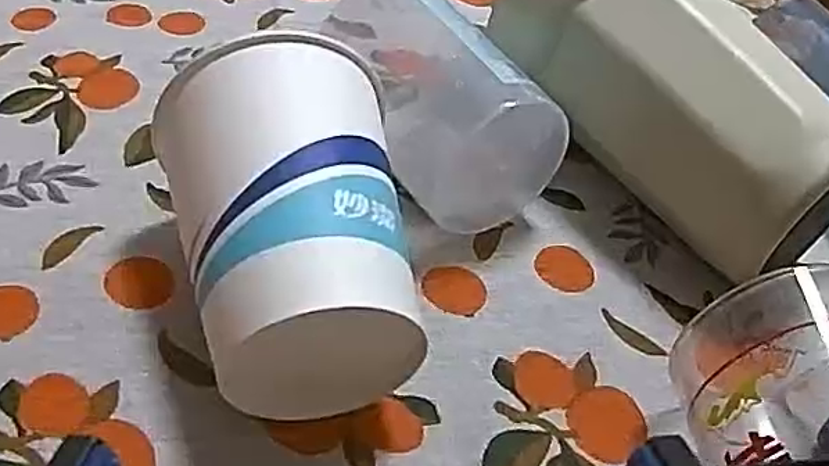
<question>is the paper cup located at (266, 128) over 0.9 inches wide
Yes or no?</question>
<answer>yes</answer>
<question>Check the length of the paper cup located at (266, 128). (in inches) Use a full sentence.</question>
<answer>The real-world length of the paper cup located at (266, 128) comes to approximately 4.0 inches.</answer>
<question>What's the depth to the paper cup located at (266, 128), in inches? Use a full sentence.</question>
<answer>The distance from the camera to the paper cup located at (266, 128) is 8.2 inches.</answer>
